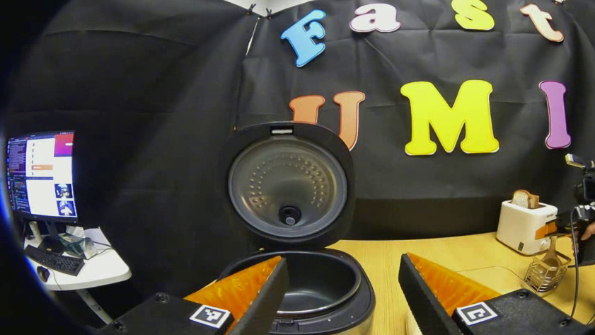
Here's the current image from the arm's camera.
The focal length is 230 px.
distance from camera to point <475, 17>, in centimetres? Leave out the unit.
47.5
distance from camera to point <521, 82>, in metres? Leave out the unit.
0.429
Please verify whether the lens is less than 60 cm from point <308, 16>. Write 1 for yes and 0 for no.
0
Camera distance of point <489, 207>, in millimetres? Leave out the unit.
544
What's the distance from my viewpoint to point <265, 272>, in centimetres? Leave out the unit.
12.5
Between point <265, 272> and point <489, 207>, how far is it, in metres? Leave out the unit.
0.790
